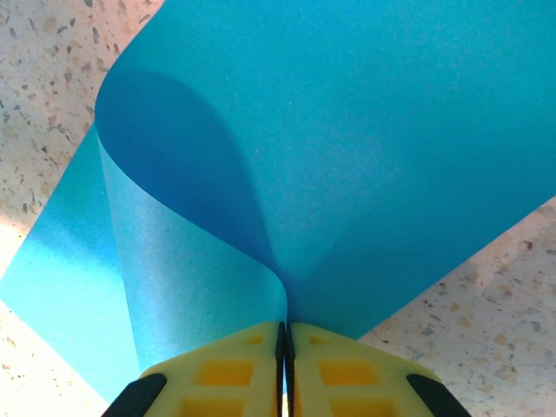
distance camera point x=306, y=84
about 7.9 cm

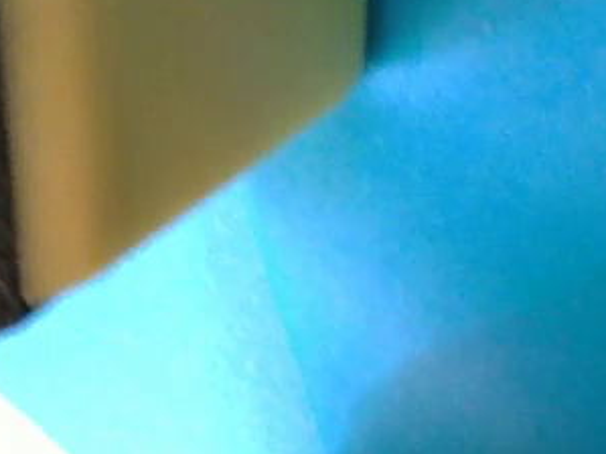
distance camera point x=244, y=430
about 9.5 cm

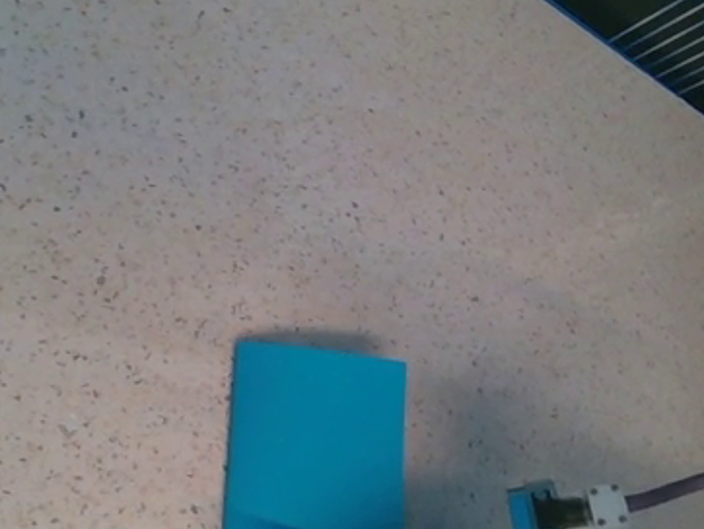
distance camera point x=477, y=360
about 50.0 cm

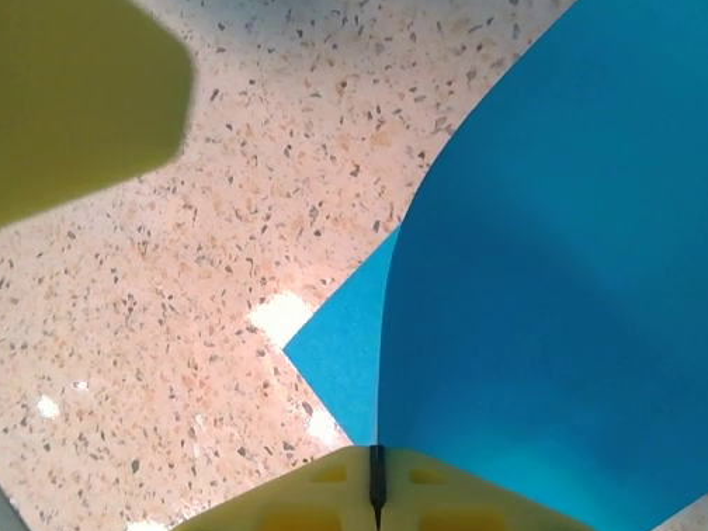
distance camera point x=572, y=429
about 12.9 cm

